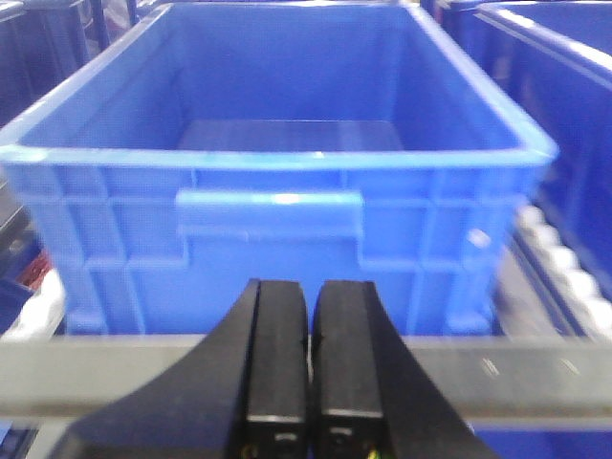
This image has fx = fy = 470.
* **camera range to the surface at [409, 111]:** 22 inches
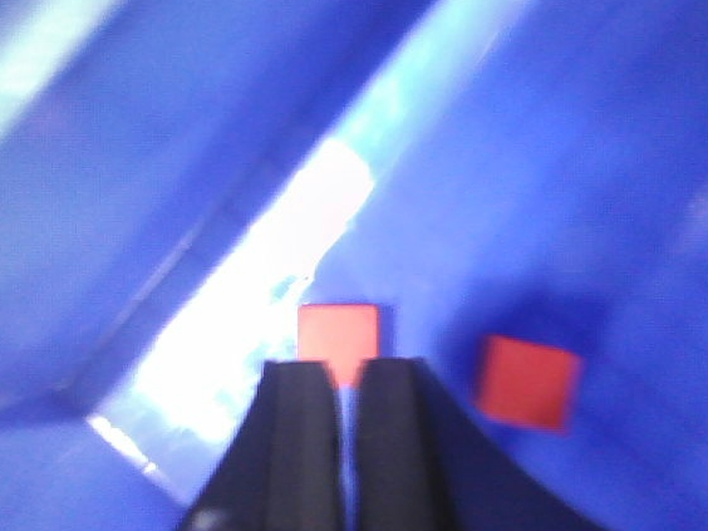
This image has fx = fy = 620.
* **camera range to the surface at [472, 305]:** 13 inches
